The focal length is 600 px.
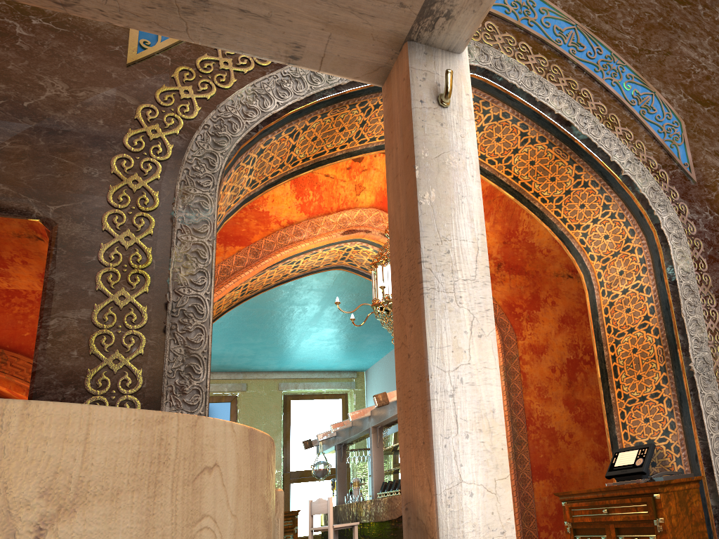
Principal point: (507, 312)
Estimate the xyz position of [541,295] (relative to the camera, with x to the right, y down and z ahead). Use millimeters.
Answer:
(532, -238, 8589)

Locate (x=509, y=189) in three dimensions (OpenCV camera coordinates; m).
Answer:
(0.04, -1.24, 6.07)

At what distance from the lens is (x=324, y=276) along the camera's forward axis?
8777 mm

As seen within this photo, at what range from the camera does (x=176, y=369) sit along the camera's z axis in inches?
122

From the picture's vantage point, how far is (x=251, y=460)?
58 cm

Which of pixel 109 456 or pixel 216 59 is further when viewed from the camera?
pixel 216 59

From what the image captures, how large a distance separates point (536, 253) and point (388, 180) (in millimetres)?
6860

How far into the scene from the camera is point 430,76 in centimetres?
187

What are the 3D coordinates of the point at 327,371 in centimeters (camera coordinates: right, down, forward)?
(-426, 144, 1455)

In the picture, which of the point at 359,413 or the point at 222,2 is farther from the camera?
the point at 359,413

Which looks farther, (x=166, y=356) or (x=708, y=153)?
(x=708, y=153)

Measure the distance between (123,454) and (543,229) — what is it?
8457 mm

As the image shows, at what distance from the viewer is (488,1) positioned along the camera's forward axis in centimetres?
176

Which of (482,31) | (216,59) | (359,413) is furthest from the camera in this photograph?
(359,413)

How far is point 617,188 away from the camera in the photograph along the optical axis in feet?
17.8

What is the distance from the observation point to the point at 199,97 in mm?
3698

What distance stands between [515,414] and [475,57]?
452 centimetres

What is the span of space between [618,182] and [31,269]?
4.35m

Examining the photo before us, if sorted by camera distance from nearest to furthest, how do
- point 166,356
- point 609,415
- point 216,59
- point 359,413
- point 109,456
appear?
point 109,456
point 166,356
point 216,59
point 609,415
point 359,413

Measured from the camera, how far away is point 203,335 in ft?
10.5

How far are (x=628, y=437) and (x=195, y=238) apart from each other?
3985mm

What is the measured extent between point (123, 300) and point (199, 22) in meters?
2.00

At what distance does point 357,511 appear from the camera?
921 cm
